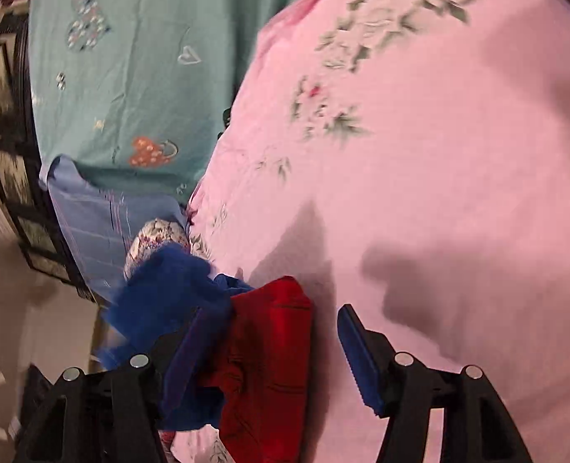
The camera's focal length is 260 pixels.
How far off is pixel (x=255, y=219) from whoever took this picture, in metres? 0.374 metres
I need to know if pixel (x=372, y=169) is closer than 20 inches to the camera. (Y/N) Y
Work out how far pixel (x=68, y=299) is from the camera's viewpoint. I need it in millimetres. 1910 millimetres
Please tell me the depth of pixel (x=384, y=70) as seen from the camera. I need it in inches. 7.6 inches
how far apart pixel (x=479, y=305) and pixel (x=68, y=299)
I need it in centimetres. 305.6 centimetres
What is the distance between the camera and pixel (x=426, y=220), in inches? 5.2 inches
